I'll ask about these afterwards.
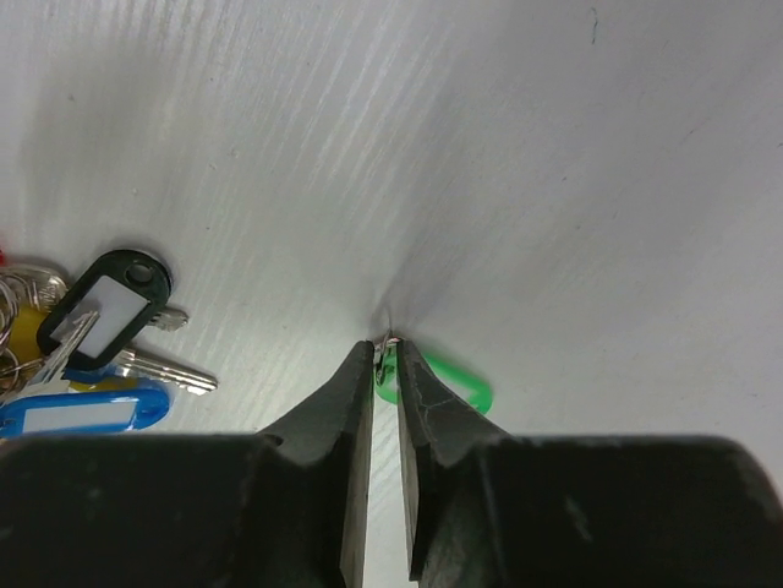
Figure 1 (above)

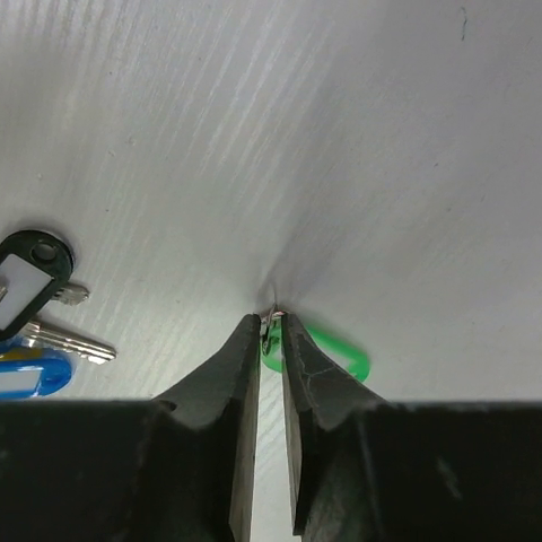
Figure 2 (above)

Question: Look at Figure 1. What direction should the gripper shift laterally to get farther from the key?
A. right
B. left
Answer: A

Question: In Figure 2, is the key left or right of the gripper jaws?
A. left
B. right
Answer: A

